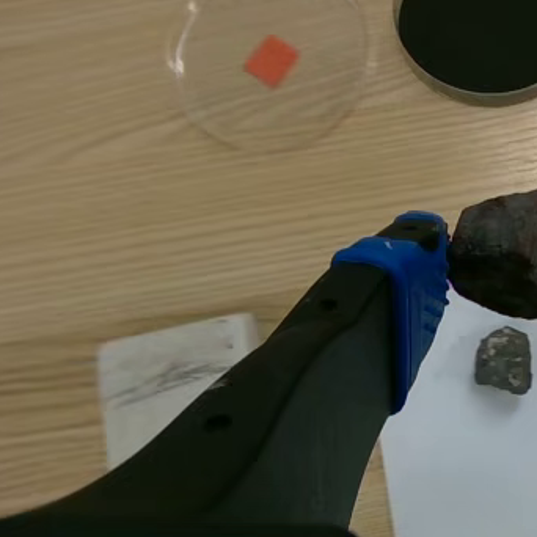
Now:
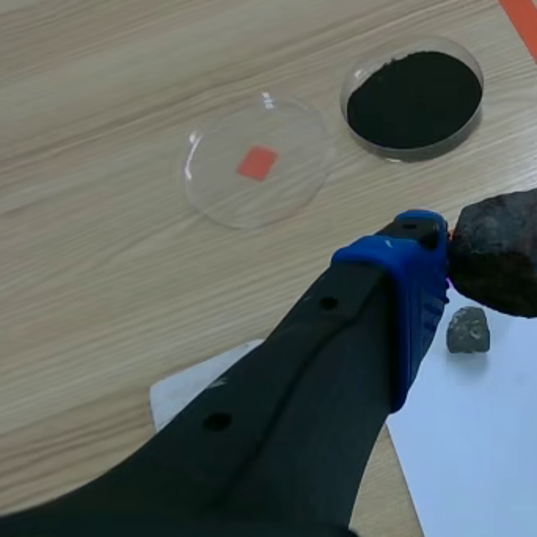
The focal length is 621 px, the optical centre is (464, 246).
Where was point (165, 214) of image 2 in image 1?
[145, 108]
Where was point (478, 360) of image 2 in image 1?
[507, 397]
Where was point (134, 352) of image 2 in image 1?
[87, 288]
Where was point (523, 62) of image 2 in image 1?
out of view
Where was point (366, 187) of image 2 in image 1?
[408, 128]
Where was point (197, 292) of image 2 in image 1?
[172, 226]
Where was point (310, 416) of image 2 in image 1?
on the gripper
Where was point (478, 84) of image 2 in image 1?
out of view
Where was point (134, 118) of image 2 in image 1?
out of view
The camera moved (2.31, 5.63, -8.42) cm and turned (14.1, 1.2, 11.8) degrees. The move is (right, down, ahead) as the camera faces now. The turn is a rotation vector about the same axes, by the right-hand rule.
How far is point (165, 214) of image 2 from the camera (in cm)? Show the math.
In image 1: (145, 108)
Lens distortion: small
Without the rotation = (145, 108) rotated by (-14.1, -1.2, -11.8) degrees = (126, 330)
Parallax in y = 330 - 214 = 116 px
Pixels from centre = 330 - 246 = 84 px
Depth = (focal length × move down - pixels from centre × move ahead) / parallax = (621 × 5.63 - 84 × (-8.42)) / 116 = (3496.23 - (-707.28)) / 116 = 4203.51 / 116 = 36.2 cm
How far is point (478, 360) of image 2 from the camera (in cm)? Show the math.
In image 1: (507, 397)
Lens distortion: small
Without the rotation = (507, 397) rotated by (-14.1, -1.2, -11.8) degrees = (547, 559)
Parallax in y = 559 - 360 = 199 px
Pixels from centre = 559 - 246 = 313 px
Depth = (focal length × move down - pixels from centre × move ahead) / parallax = (621 × 5.63 - 313 × (-8.42)) / 199 = (3496.23 - (-2635.46)) / 199 = 6131.69 / 199 = 30.8 cm
